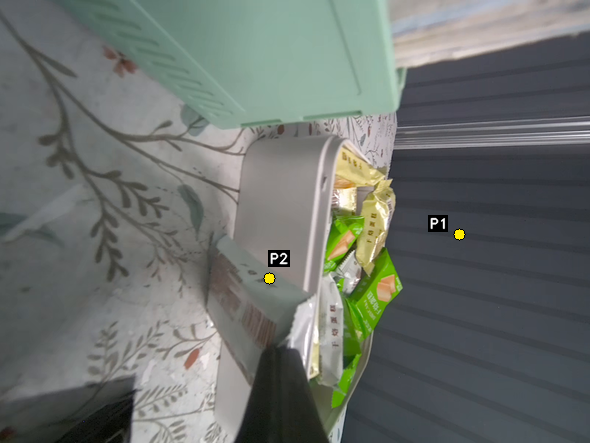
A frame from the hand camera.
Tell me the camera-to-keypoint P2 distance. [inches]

4.3 inches.

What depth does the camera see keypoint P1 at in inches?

22.3 inches.

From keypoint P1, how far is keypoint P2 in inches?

23.0 inches.

